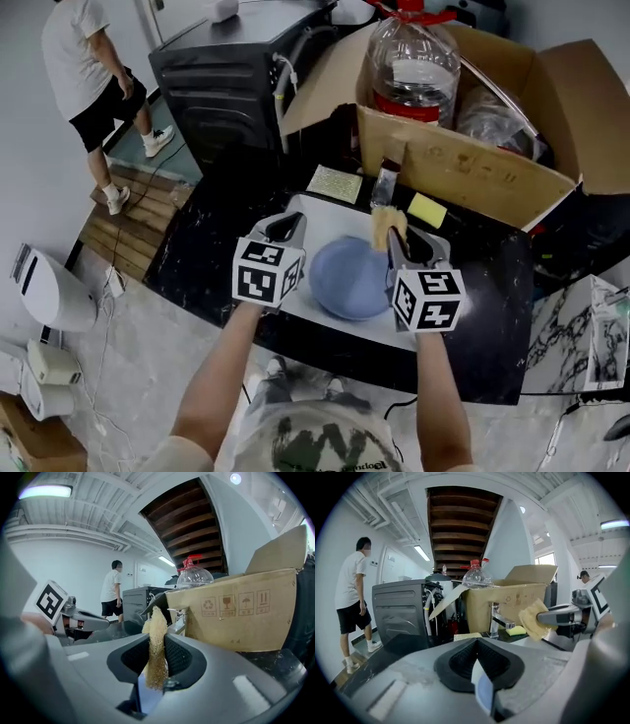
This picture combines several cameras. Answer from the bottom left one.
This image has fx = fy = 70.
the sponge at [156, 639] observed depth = 9 cm
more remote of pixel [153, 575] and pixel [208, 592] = pixel [153, 575]
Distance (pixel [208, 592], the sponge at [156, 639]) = 21 cm
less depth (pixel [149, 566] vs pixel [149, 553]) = pixel [149, 553]
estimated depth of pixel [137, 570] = 265 cm
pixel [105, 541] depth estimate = 151 cm
